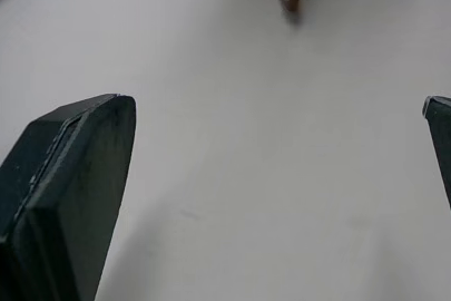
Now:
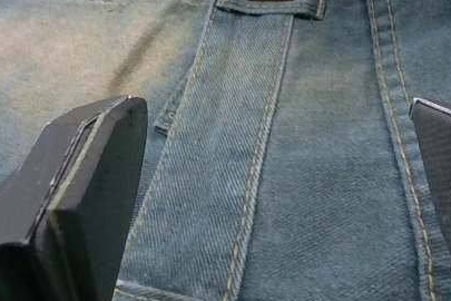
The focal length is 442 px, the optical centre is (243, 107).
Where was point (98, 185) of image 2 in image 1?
on the gripper
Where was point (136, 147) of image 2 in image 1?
on the gripper
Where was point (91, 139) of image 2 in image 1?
on the gripper
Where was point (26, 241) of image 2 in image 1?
on the gripper
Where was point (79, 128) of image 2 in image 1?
on the gripper
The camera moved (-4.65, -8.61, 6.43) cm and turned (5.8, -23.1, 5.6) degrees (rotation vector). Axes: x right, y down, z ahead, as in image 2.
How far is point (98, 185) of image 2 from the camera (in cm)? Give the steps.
Match in image 1: it moves with the camera, so can't triangulate
Depth by eye ≈ 6.7 cm
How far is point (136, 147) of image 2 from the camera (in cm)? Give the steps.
Match in image 1: it moves with the camera, so can't triangulate
Depth by eye ≈ 9.1 cm
